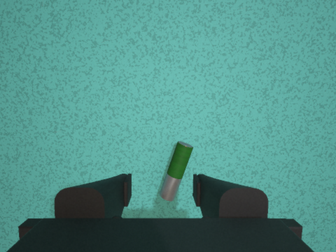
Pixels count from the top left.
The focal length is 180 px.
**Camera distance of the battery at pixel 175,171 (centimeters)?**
14.8 cm

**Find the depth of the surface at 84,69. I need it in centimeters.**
15.0 cm

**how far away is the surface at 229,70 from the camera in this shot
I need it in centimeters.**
15.2 cm

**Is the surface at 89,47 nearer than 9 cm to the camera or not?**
Nope

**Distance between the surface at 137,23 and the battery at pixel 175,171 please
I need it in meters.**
0.125 m

